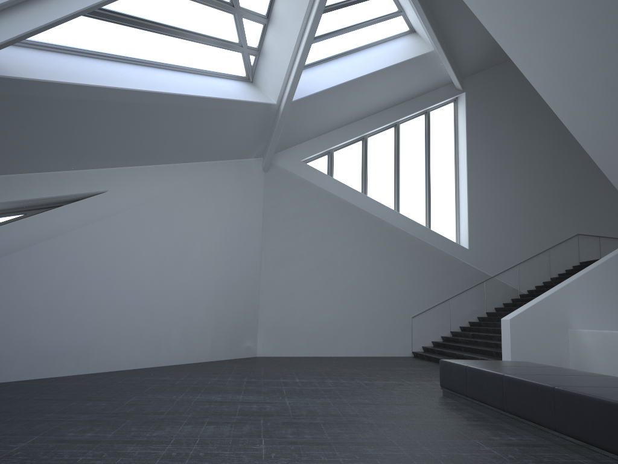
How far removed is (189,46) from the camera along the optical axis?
12.2 m

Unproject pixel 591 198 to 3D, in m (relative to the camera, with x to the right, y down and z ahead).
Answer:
(11.32, -1.34, 21.44)

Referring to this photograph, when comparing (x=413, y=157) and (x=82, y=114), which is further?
(x=413, y=157)

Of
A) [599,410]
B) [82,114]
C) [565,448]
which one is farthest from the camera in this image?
[82,114]

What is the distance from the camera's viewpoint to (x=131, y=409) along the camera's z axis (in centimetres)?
668

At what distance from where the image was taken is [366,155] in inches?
729

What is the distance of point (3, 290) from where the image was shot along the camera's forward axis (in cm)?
886

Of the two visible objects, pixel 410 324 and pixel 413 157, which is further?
pixel 413 157

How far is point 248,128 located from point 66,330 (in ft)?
23.5

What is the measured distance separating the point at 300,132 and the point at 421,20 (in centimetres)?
475

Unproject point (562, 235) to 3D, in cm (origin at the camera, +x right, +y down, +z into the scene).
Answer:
(975, 13, 2061)

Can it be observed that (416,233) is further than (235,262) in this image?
Yes

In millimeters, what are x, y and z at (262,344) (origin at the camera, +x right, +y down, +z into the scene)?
(-1362, 3303, 15789)

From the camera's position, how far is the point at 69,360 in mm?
9936

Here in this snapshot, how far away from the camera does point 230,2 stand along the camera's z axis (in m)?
12.1

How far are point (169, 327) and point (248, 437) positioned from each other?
757 centimetres

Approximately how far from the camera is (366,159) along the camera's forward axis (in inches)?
728

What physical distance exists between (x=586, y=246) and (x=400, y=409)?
1694cm

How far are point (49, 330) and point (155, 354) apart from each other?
9.31 feet

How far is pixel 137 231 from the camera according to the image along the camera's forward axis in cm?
1162

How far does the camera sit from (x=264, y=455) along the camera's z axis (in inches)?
184

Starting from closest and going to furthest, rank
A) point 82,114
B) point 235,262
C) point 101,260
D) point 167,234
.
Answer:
point 82,114, point 101,260, point 167,234, point 235,262

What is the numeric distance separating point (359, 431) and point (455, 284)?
13575mm
